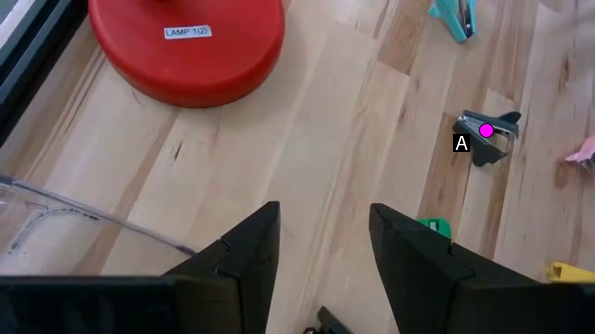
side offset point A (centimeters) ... 17.1 to the right
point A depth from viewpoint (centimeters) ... 29.0
